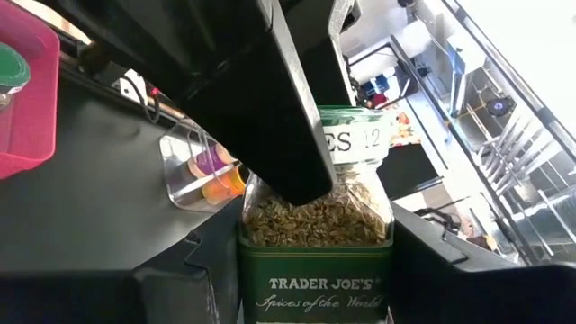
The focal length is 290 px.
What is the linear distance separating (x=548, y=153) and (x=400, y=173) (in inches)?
72.03

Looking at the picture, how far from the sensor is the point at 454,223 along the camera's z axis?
9.723 feet

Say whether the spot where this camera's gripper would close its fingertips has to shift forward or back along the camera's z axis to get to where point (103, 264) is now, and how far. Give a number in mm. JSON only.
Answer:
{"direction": "forward", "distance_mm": 238}

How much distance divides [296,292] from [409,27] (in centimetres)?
552.7

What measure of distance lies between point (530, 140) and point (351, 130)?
14.906 ft

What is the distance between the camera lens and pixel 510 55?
3.339 m

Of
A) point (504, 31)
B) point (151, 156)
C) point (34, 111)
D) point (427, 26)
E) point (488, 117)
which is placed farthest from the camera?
point (427, 26)

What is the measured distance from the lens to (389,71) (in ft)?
16.064

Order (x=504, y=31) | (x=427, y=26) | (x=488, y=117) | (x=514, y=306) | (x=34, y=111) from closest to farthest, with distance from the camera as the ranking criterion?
(x=514, y=306) → (x=34, y=111) → (x=504, y=31) → (x=488, y=117) → (x=427, y=26)

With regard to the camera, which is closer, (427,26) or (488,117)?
(488,117)

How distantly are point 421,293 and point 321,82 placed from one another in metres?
0.078

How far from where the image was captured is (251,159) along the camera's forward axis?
68mm

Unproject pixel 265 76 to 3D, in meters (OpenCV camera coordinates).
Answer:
(-0.004, -0.017, 0.058)

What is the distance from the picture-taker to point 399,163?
189.68 inches

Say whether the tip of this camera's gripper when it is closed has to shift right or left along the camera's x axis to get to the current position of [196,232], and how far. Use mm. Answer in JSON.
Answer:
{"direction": "left", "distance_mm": 33}

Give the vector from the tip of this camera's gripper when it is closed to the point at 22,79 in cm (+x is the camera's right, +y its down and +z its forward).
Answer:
(-23.2, -8.7, 13.4)

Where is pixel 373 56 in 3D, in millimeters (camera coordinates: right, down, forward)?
(1459, -1763, 4892)

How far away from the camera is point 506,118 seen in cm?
376.7

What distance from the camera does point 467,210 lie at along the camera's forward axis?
11.636ft

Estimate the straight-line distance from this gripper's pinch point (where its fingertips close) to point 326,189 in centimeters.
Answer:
4.2

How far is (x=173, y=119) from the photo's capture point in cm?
57.1

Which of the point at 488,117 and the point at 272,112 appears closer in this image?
the point at 272,112

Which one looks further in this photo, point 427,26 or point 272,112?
point 427,26

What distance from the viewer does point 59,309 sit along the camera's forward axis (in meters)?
0.034

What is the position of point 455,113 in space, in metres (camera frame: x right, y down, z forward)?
(2.537, -0.716, 4.368)

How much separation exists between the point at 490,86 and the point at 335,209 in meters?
4.762

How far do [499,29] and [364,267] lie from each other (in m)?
4.432
